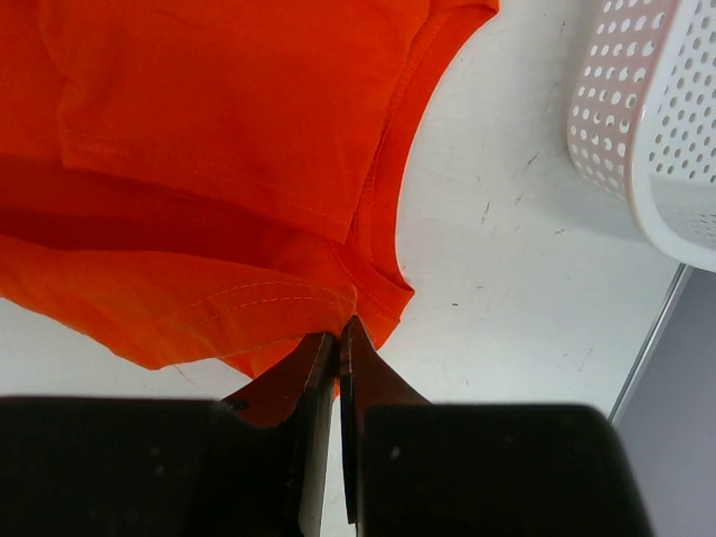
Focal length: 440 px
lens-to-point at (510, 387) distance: 14 inches.
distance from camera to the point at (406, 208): 11 inches.
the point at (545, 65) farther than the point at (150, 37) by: 2 inches.
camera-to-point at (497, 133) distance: 11 inches.
